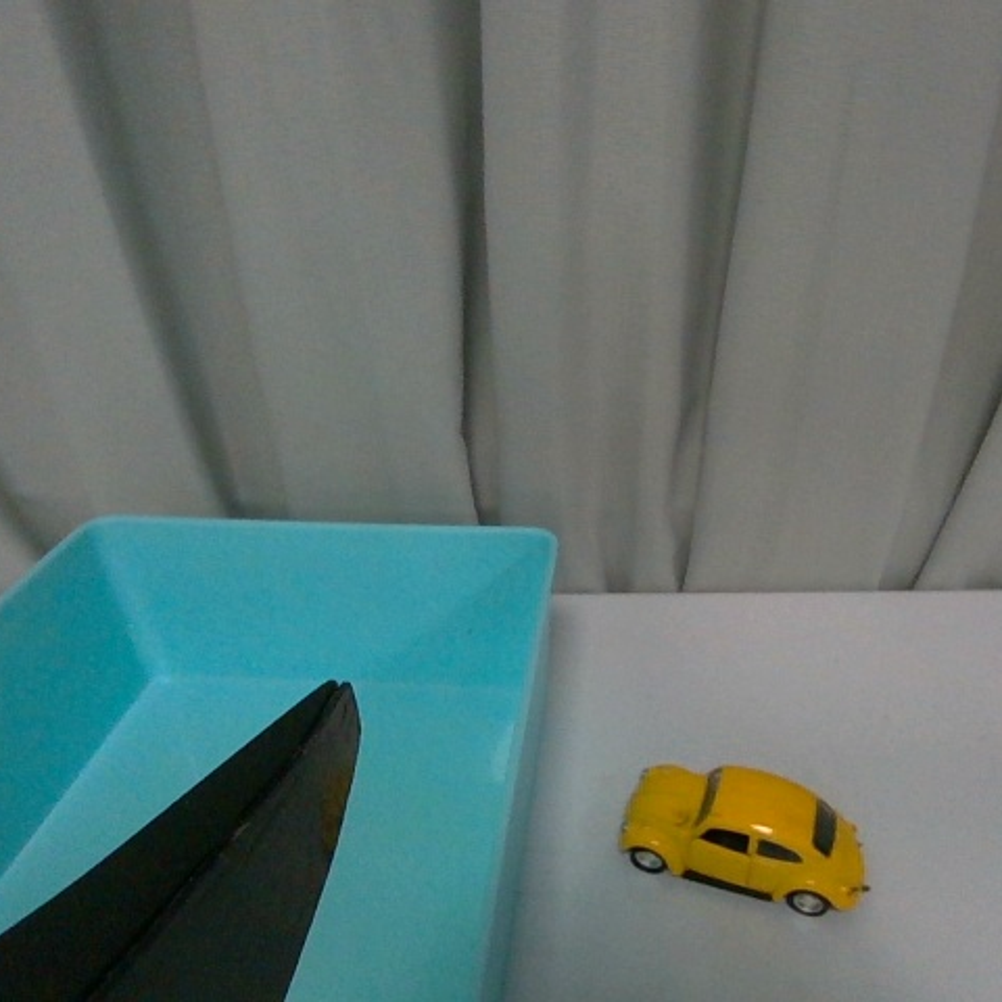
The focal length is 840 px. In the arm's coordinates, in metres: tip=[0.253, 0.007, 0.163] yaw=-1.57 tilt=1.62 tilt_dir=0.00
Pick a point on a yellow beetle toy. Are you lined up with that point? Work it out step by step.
Yellow beetle toy: at (744, 833)
Spot straight below the gripper: below the image
Offset right in the image: about 0.054 m
Offset up in the image: about 0.163 m
Image right, in the arm's axes = (cos(yaw), sin(yaw)) = (cos(-1.57), sin(-1.57)) = (0.001, -1.000)
Image up, in the arm's axes = (-sin(yaw), cos(yaw)) = (1.000, 0.001)
Move = offset right * image right + offset up * image up = 0.054 * (0.001, -1.000) + 0.163 * (1.000, 0.001) = (0.163, -0.054) m
Target = tip + move = (0.253, 0.007) + (0.163, -0.054) = (0.416, -0.047) m
Distance to move = sqrt(0.163^2 + (-0.054)^2) = 0.172 m
Lined up (within 0.02 m)? 0.172 >= 0.02, so no
